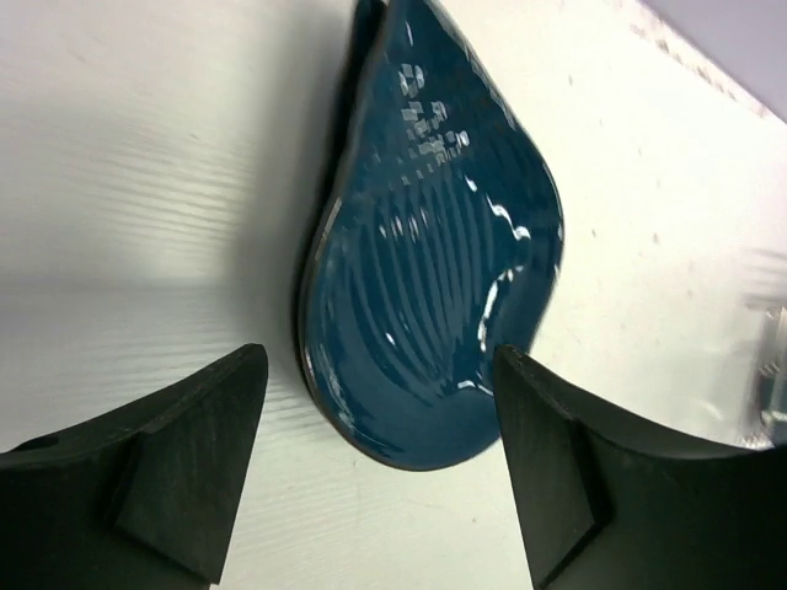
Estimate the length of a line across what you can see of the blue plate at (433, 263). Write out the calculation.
True size ~ 18.4 cm
Edge pixels: (392, 465), (473, 56)
Apparent size = sqrt((473 - 392)**2 + (465 - 56)**2) = 417 px
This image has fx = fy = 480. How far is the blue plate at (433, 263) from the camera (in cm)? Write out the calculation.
Distance from the camera = focal length * true size / apparent size = 480 * 18.4 / 417 = 21.2 cm
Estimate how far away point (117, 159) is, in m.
0.172
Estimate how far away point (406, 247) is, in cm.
21.6
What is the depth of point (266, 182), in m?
0.204
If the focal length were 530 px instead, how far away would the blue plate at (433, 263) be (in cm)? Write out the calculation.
Distance from the camera = focal length * true size / apparent size = 530 * 18.4 / 417 = 23.4 cm
